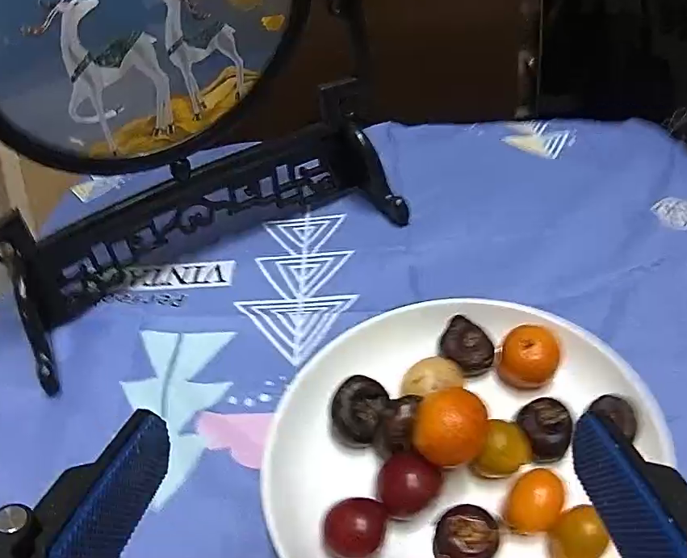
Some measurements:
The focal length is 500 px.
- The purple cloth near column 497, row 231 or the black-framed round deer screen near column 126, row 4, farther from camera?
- The purple cloth sits farther back.
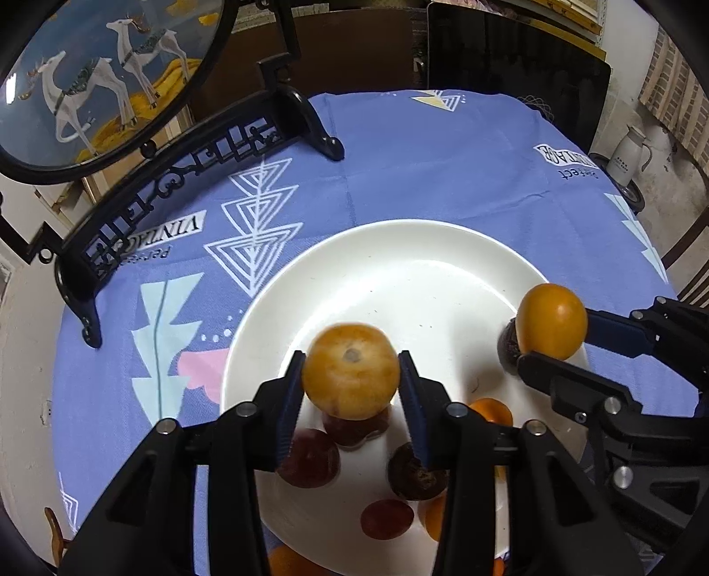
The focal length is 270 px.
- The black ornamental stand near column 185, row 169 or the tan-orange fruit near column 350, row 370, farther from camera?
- The black ornamental stand sits farther back.
